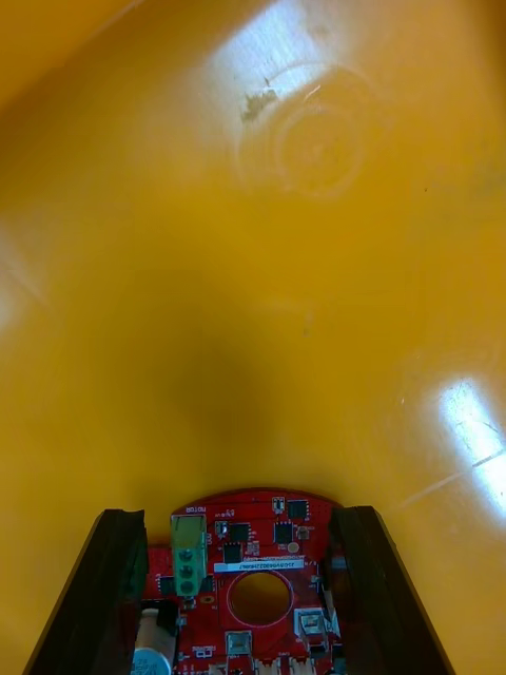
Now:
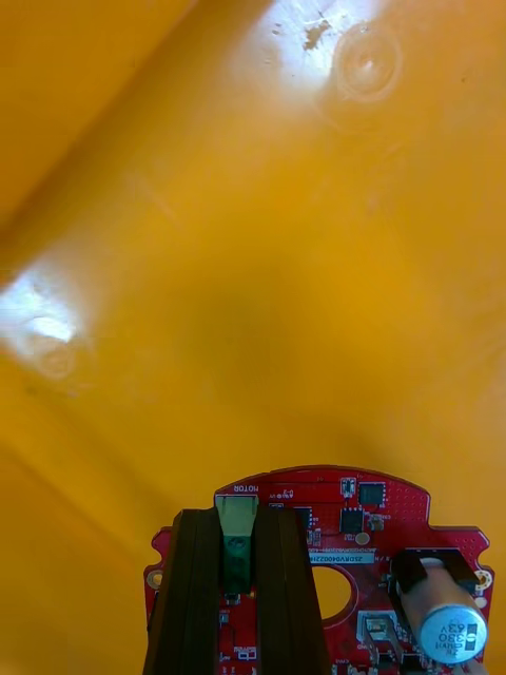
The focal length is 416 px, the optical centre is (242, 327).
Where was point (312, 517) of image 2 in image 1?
moved
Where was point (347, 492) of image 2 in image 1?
moved
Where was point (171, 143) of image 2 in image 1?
[55, 207]
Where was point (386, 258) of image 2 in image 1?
[318, 382]
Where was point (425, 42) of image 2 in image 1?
[388, 140]
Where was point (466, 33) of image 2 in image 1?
[435, 139]
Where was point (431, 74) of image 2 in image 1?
[392, 178]
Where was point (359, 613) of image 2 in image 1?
moved
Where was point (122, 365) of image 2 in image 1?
out of view
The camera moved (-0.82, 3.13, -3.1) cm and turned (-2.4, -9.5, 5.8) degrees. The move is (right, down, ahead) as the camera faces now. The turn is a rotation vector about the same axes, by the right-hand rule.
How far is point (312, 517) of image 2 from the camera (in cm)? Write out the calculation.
Match in image 1: it moved, so can't triangulate
Depth ≈ 11.9 cm
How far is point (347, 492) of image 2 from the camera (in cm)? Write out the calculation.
Match in image 1: it moved, so can't triangulate
Depth ≈ 11.8 cm
